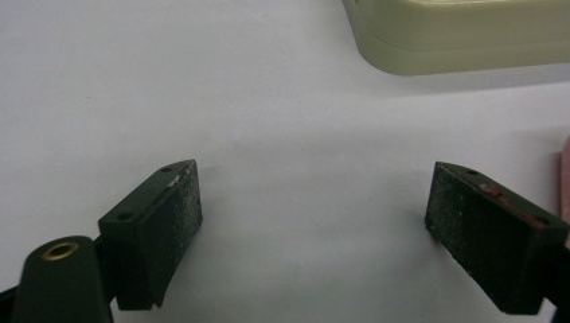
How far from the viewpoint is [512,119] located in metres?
0.122

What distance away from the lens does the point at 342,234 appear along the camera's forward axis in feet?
0.325

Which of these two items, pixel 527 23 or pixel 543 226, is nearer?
pixel 543 226

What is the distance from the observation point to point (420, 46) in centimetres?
12.0

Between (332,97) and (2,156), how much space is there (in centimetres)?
13.4

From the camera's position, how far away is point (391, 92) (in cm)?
12.9

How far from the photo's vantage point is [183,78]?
0.133 metres

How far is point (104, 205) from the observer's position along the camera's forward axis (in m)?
0.104

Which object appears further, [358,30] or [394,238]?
[358,30]

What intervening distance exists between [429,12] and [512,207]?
0.080 meters

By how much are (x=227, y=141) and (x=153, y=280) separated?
0.063 metres

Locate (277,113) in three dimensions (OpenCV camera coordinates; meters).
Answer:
(-0.003, -0.020, 0.123)

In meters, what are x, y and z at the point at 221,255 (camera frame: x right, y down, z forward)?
(-0.021, 0.031, 0.096)

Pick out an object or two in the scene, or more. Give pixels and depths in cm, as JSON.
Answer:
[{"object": "dish", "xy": [464, 34], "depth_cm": 11.7}, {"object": "soap", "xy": [565, 175], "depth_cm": 10.7}]

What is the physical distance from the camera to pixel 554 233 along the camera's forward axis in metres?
0.058

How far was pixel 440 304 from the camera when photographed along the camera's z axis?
0.089 m

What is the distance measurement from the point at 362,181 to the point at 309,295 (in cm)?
4.4

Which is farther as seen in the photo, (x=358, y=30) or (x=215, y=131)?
(x=358, y=30)
